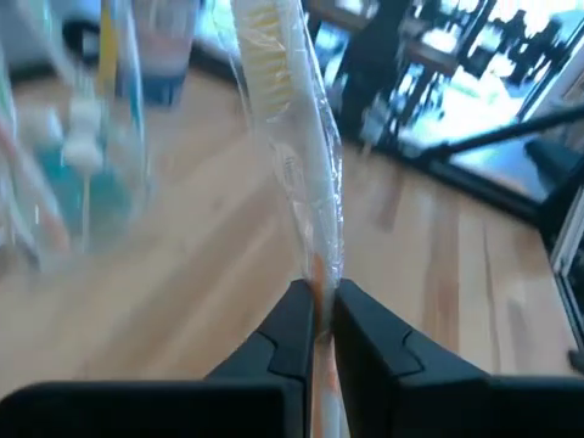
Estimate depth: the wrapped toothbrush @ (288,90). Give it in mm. 97 millimetres
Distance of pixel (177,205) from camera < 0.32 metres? nope
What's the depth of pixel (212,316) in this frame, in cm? 31.3 centimetres
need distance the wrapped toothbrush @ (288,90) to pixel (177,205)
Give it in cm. 33.1 centimetres
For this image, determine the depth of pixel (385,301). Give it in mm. 391 millimetres
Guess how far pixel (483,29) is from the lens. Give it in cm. 206.6 centimetres
